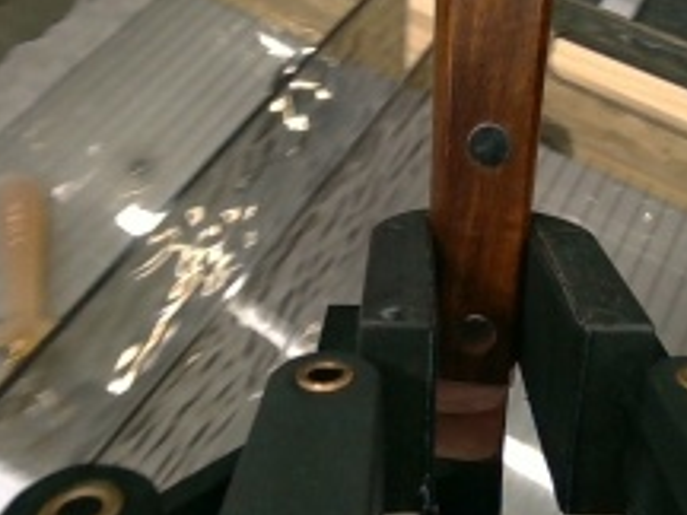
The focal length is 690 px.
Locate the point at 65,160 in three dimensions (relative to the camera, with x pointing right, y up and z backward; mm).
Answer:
(-133, 47, -343)

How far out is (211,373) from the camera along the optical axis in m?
0.233

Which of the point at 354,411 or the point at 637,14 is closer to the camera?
the point at 354,411

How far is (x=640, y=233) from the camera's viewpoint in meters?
0.305

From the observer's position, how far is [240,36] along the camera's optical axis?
37.8 cm

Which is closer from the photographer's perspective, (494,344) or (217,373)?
(494,344)

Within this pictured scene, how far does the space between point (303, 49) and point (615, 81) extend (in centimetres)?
16.5

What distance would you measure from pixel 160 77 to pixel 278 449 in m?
0.339

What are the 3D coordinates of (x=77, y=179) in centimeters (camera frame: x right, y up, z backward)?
(-12.4, 3.7, -33.7)

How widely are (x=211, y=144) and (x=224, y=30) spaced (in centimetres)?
7.9

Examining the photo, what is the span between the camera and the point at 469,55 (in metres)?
0.079

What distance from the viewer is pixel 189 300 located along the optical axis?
0.280m

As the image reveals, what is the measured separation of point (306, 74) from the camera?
0.886 ft

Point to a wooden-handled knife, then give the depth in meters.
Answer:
[497,74], 0.079 meters

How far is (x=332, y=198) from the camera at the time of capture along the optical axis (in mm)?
253

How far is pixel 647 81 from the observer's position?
0.929ft

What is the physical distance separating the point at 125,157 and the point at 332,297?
0.424 ft

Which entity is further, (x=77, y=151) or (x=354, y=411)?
(x=77, y=151)
